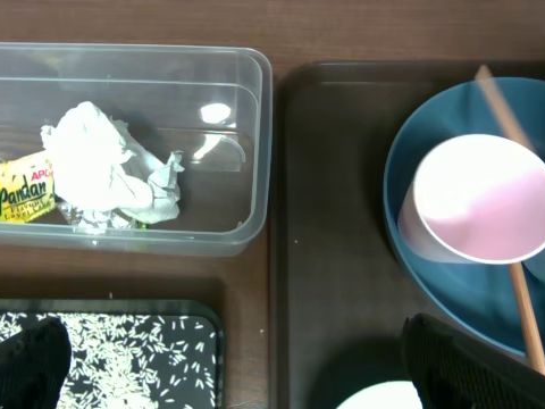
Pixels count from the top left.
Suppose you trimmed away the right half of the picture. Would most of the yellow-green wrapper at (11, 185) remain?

yes

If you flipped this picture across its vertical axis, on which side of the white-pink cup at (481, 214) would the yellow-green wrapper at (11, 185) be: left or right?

right

